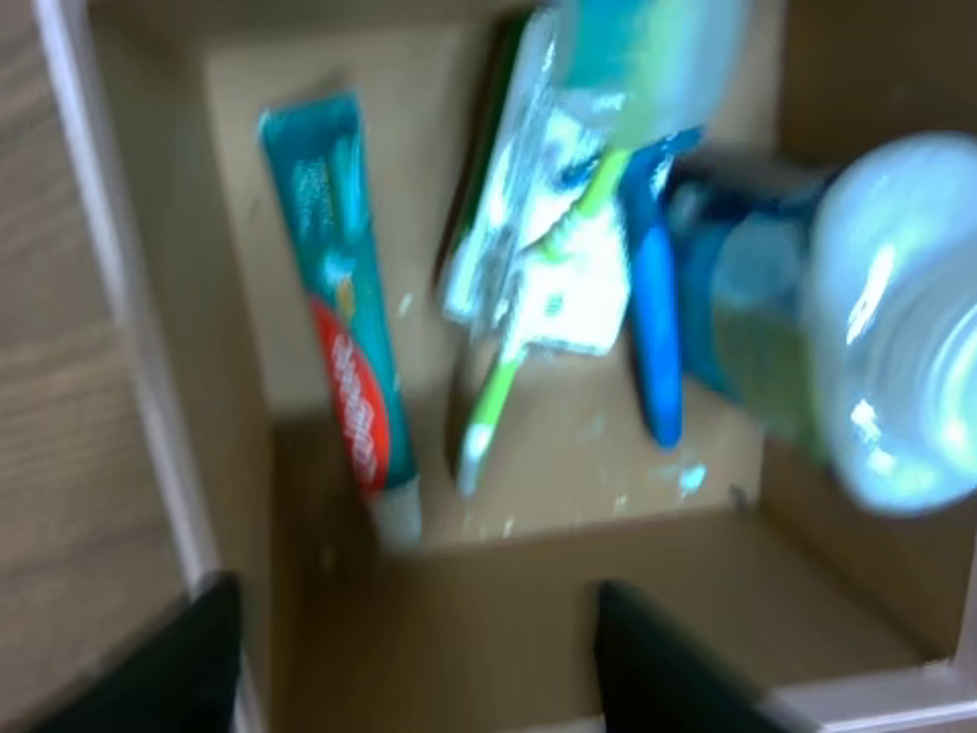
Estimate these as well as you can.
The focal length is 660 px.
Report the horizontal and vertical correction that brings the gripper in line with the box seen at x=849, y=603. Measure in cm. 13.3 cm right, then 8.3 cm down
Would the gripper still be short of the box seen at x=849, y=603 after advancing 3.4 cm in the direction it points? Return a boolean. True
